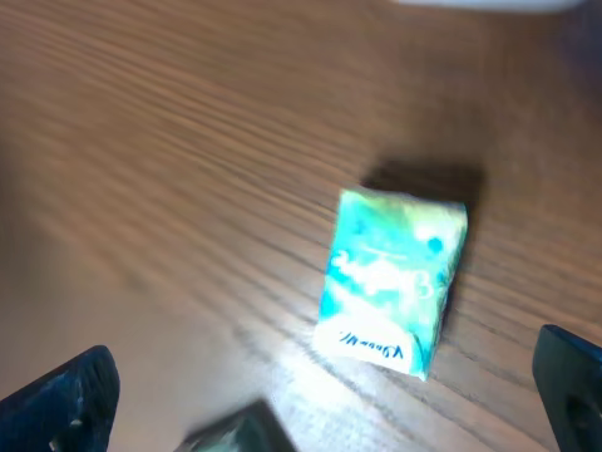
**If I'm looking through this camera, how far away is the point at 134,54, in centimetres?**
It's roughly 24.2cm from the lens.

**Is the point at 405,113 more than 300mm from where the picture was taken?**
No.

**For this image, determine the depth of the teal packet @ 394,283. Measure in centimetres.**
The depth is 16.3cm.

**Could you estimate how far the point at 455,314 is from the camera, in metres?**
It's 0.186m away.

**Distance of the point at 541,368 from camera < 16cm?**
Yes.

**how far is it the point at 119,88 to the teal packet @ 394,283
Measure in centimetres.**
Roughly 20.0cm in a straight line.

